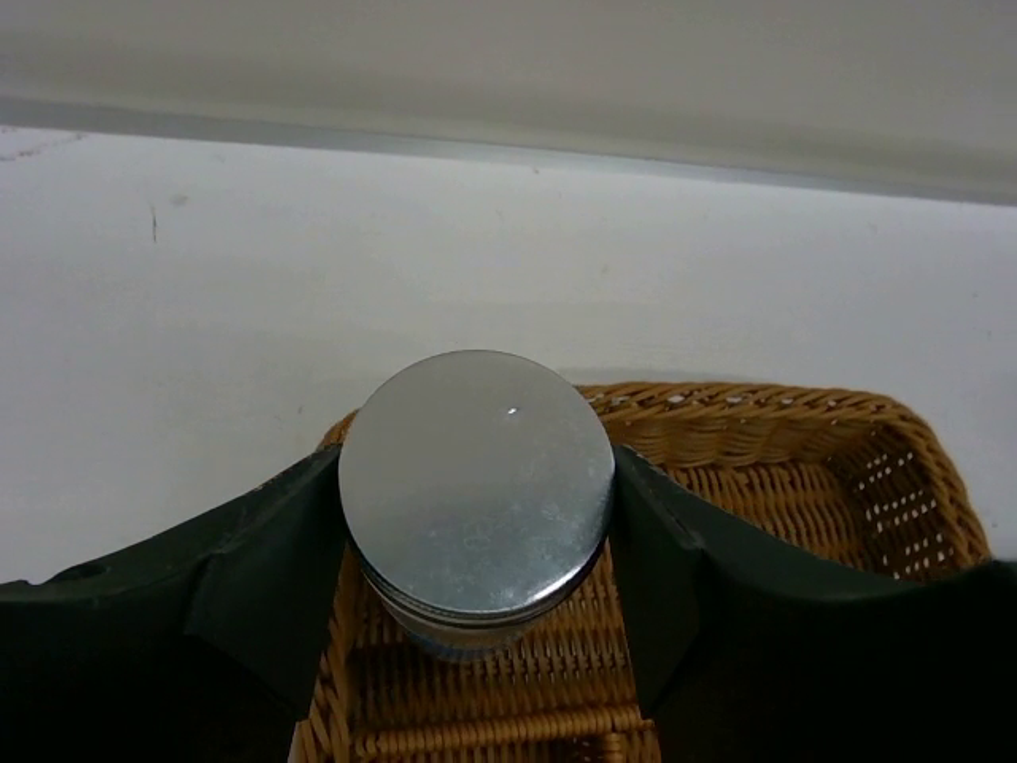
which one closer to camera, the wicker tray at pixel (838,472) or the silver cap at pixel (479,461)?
the silver cap
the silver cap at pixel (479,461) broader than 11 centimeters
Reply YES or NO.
NO
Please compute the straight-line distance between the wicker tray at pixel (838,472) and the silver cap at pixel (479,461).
27.4 centimeters
